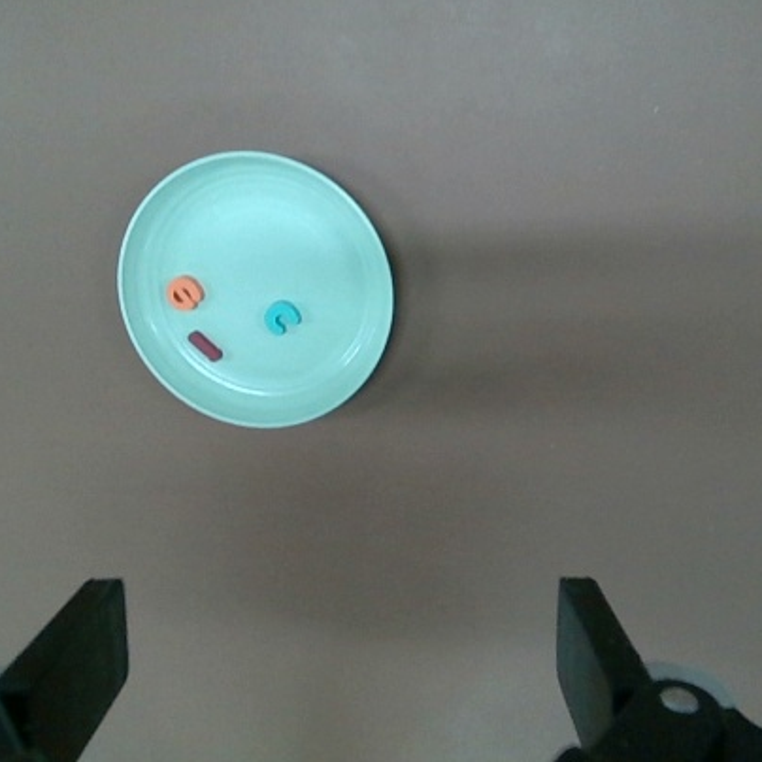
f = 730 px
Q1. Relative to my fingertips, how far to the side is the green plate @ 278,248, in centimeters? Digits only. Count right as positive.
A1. -7.0

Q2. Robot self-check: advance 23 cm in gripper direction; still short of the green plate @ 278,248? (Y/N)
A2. Y

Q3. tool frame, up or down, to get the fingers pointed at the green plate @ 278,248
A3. up

